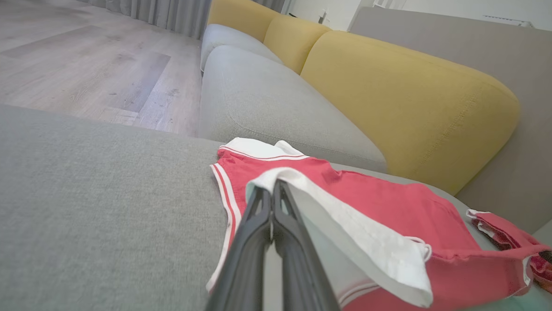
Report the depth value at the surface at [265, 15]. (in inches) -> The depth is 94.9 inches.
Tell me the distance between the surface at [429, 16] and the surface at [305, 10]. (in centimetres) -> 167.1 centimetres
